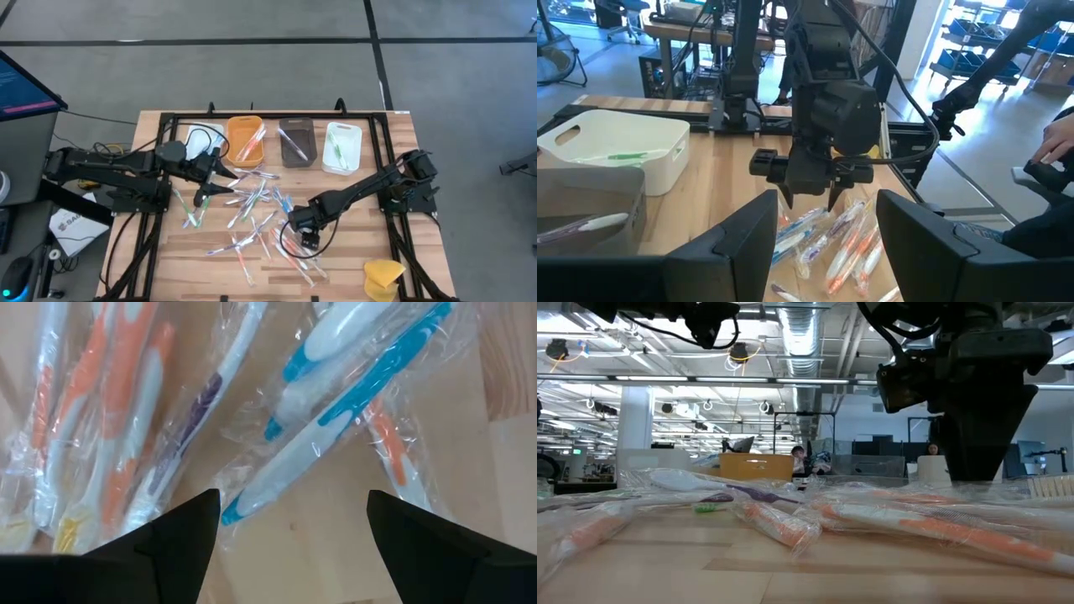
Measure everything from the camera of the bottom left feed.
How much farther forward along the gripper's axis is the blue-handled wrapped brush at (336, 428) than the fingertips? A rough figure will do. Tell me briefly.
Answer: 6 mm in the pointing direction.
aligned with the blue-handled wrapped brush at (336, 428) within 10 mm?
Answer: no
